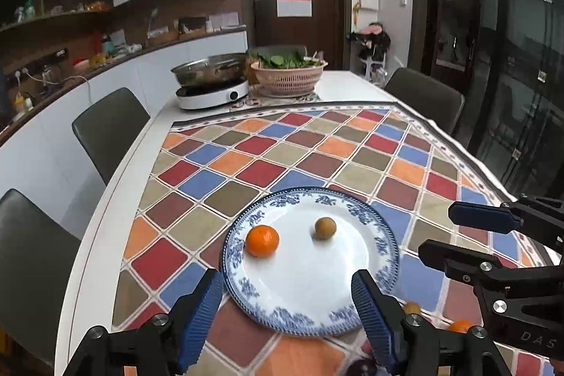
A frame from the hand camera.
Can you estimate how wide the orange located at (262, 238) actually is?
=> 3.7 cm
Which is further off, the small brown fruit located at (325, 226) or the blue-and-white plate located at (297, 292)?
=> the small brown fruit
